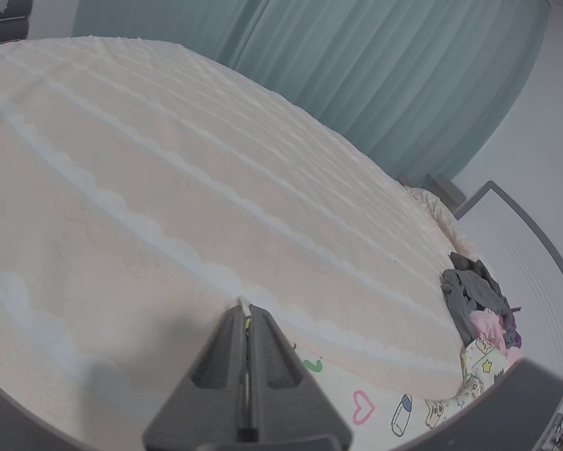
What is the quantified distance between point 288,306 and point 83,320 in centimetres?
11.6

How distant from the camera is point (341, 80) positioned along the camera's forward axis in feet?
3.242

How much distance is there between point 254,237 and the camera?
153mm

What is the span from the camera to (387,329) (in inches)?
6.93

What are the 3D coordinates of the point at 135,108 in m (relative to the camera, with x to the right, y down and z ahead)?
(-0.163, -0.133, 0.166)

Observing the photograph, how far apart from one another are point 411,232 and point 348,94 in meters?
0.971

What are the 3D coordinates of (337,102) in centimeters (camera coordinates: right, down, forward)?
(36.2, -72.4, 107.0)

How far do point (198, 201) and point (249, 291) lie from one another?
7.5 cm

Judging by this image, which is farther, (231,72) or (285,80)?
(285,80)

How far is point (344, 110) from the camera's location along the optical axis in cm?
109.9

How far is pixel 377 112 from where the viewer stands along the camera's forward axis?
1.084 m

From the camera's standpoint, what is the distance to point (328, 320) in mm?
143

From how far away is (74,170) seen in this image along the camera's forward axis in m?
0.087

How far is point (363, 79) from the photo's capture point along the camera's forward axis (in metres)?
0.969

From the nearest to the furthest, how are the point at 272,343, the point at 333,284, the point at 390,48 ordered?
1. the point at 272,343
2. the point at 333,284
3. the point at 390,48

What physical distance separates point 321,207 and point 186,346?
21.3 centimetres

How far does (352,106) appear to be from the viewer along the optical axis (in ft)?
3.539

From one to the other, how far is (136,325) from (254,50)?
1337mm

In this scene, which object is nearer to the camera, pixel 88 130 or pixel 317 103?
pixel 88 130

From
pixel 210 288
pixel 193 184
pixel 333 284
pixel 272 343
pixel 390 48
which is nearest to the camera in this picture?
pixel 272 343

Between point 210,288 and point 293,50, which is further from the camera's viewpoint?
point 293,50

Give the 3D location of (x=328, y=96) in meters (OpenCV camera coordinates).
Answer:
(0.303, -0.756, 1.053)

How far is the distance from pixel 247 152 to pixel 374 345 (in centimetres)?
24.5
